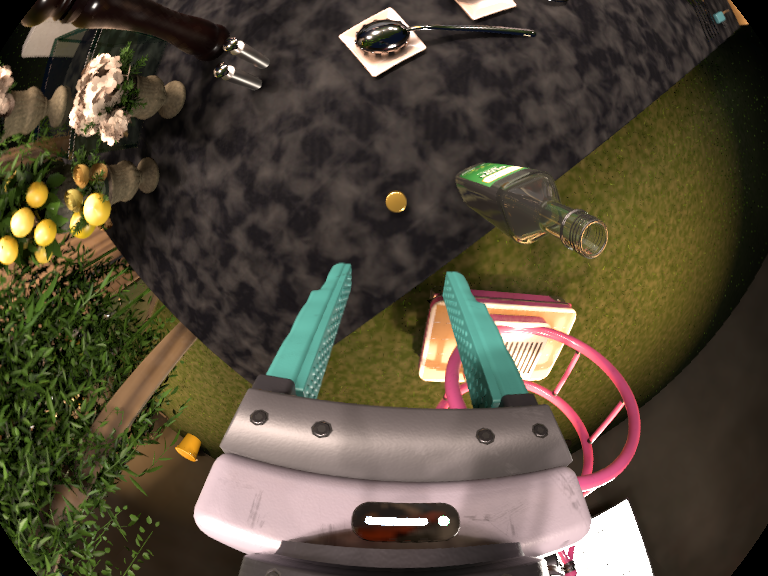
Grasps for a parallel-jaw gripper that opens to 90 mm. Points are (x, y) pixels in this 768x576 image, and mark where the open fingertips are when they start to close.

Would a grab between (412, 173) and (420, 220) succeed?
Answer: No

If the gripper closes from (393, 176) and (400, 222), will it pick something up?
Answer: Yes

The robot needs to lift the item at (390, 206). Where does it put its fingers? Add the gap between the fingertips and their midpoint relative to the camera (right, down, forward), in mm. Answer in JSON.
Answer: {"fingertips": [[379, 200], [412, 200]], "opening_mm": 51, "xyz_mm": [19, -135, 405]}

